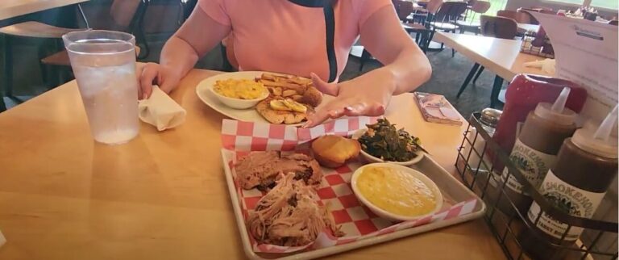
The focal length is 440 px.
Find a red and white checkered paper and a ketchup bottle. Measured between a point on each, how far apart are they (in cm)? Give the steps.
Red and white checkered paper: at (328, 186), depth ≈ 62.0 cm
Ketchup bottle: at (518, 113), depth ≈ 56.2 cm
Offset across the image ≈ 26.2 cm
Depth offset = 62.0 − 56.2 = 5.8 cm
Total distance = √(offset across the image² + depth offset²) = √(26.2² + 5.8²) = 26.8 cm
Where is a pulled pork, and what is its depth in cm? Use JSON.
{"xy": [290, 215], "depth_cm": 50.5}
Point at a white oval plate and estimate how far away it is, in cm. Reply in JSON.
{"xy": [233, 111], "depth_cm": 81.7}
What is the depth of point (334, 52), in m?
1.150
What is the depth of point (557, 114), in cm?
49.7
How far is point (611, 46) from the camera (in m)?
0.464
